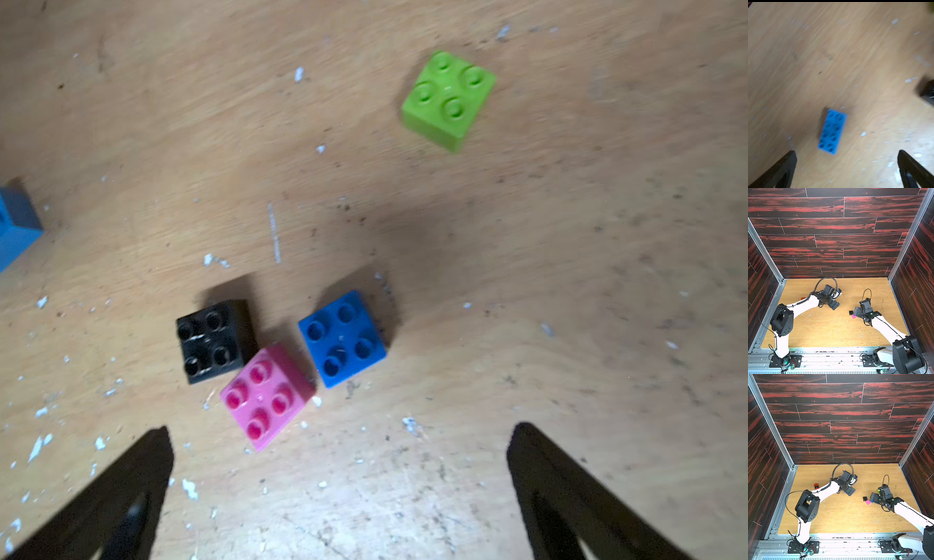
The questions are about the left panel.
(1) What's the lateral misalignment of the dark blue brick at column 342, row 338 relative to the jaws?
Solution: Right: 0.5 cm
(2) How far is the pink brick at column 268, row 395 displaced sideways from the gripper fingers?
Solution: Left: 3.0 cm
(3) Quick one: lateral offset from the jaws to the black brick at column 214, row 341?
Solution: Left: 5.7 cm
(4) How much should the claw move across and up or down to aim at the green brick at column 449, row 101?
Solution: Right: 5.2 cm, up: 7.0 cm
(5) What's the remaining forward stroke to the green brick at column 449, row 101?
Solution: 10.7 cm
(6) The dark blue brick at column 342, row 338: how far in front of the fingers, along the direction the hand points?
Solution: 6.3 cm
